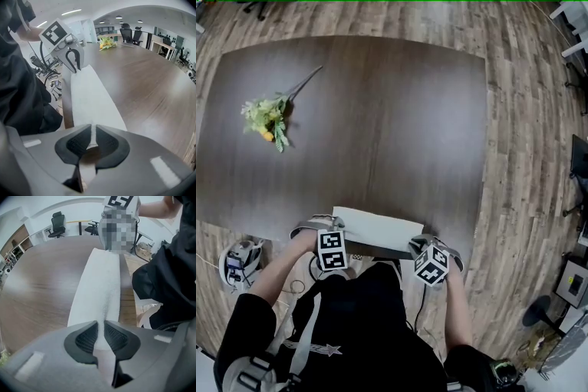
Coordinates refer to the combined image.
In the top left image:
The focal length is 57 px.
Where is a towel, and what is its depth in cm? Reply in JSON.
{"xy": [89, 95], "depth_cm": 15.8}
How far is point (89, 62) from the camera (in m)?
0.304
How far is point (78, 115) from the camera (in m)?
0.138
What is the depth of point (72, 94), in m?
0.176
